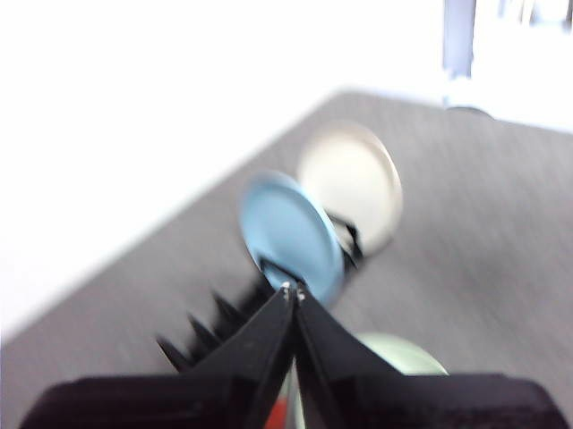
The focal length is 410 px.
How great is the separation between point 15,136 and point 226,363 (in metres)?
0.718

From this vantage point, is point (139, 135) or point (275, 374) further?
point (139, 135)

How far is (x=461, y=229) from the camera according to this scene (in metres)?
0.705

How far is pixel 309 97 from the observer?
1134 millimetres

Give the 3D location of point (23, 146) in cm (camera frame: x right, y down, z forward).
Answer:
(-43.1, -11.1, 65.4)

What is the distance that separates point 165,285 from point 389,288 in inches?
15.52

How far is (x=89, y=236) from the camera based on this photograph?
785 mm

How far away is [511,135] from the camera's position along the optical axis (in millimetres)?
868

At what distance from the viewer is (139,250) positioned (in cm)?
81.8

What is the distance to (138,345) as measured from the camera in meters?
0.647

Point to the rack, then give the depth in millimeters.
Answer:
(216,322), 625 millimeters

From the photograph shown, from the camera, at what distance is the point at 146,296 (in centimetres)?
72.4

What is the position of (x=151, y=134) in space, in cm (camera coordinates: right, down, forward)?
(-28.4, -16.2, 81.9)

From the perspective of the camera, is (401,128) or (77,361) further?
(401,128)

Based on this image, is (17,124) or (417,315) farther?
(17,124)

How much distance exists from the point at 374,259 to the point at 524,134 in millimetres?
460

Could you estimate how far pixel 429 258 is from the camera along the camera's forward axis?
0.671m

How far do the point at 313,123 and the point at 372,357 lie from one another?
1.015m

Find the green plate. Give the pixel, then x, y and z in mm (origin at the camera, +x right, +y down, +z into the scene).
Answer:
(406,353), at (155, 189, 555)
